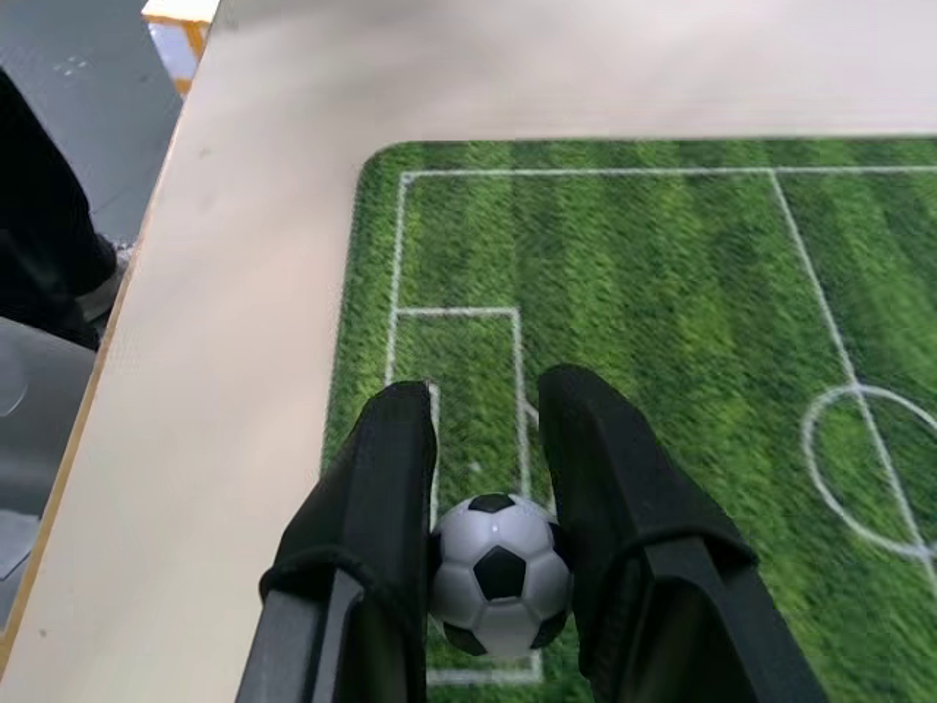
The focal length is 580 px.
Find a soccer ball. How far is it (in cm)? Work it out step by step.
Location: (499, 552)
Edge pixels: (500, 494), (500, 656)
Size in the image = 656 - 494 = 162 px
True size: about 2.1 cm
Distance = focal length * true size / size in the image = 580 * 2.1 / 162 = 7.5 cm
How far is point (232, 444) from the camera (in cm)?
13.1
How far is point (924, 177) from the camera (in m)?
0.155
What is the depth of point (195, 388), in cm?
13.8
